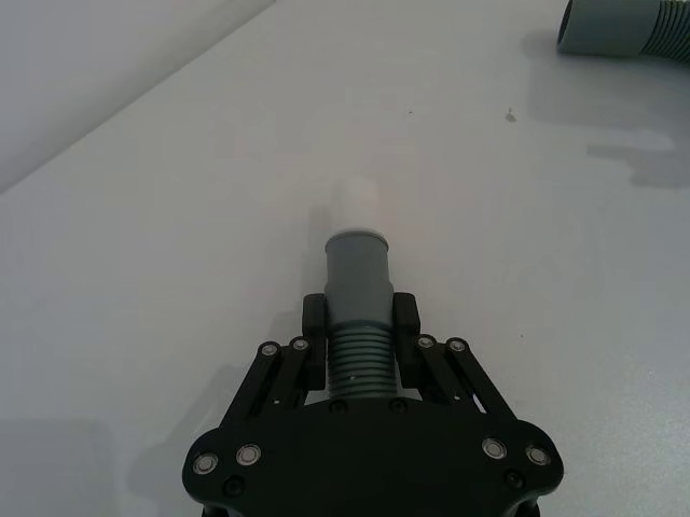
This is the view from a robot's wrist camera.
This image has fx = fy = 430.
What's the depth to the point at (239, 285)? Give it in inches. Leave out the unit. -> 7.0
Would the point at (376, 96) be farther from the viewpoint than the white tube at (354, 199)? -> Yes
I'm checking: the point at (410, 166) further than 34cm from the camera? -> No
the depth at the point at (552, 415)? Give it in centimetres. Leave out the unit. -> 14.8
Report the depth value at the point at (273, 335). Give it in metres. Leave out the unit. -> 0.166
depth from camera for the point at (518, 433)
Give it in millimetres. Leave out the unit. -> 97
